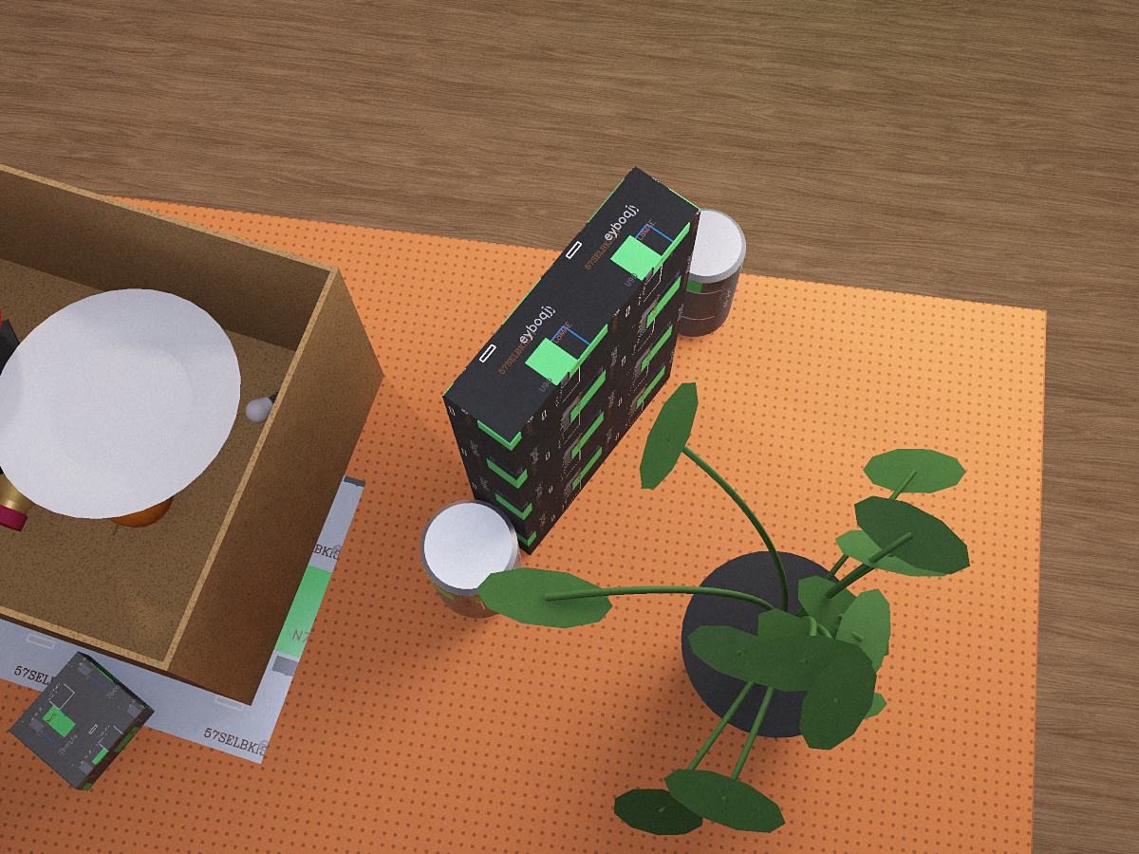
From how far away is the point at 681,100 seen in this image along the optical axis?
2.161 metres

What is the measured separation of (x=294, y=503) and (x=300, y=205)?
122.7 cm

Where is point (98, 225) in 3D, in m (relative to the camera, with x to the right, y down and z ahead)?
(-0.362, -0.155, 0.980)

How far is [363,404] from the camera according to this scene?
3.545 ft

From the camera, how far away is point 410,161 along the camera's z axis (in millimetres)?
2129

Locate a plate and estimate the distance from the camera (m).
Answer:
[117, 403], 0.951 m

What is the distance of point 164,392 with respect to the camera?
3.127ft

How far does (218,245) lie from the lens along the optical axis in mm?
933

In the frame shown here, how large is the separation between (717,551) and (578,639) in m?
0.137

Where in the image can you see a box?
[576,358]

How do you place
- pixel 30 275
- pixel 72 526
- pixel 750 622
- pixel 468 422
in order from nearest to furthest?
pixel 468 422
pixel 750 622
pixel 72 526
pixel 30 275

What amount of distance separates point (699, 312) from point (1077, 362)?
1.163m

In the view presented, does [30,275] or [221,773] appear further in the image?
[30,275]

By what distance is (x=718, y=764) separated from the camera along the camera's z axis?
39.88 inches

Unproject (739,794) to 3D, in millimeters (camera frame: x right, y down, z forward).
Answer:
(96, 207, 716)

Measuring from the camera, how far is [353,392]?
104.1cm

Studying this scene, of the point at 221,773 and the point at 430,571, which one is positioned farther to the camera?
the point at 221,773

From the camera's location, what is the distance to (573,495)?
1067 millimetres

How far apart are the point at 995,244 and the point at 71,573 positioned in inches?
61.22
